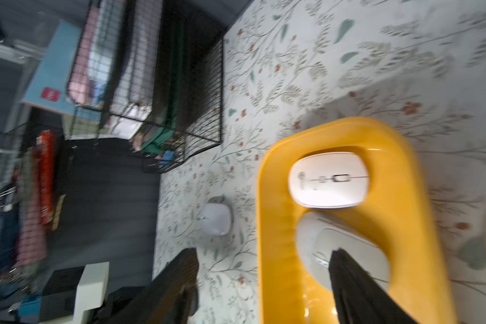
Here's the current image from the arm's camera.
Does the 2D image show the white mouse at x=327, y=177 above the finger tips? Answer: yes
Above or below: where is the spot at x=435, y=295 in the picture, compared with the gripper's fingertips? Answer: below
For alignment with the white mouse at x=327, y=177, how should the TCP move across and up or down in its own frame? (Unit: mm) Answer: right: 68 millimetres / down: 32 millimetres
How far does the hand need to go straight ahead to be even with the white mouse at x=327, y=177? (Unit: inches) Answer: 4.5 inches
